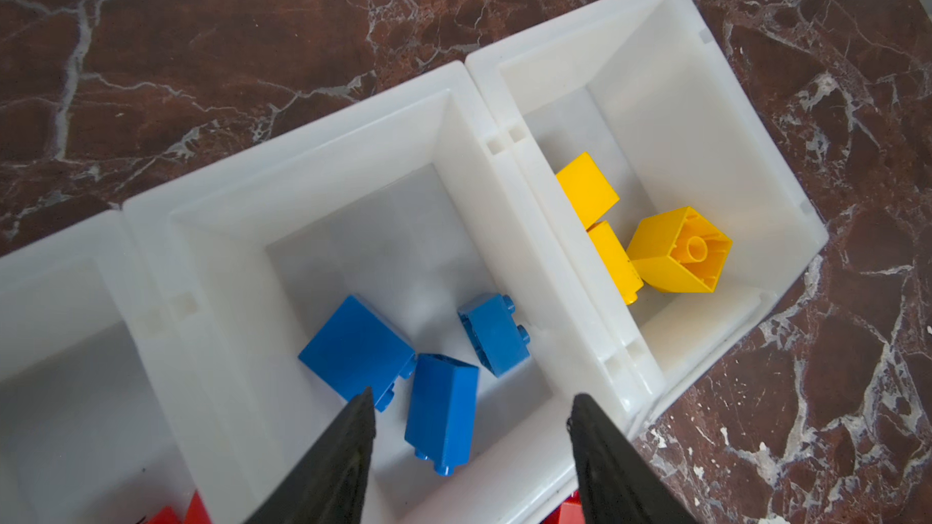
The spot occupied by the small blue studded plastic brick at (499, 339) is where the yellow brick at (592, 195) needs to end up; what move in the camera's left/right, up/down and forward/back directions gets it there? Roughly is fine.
5 cm left / 7 cm down / 2 cm back

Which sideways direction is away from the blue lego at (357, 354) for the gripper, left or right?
right

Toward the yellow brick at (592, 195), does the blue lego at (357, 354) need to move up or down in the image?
up

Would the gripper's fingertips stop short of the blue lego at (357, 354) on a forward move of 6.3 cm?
no

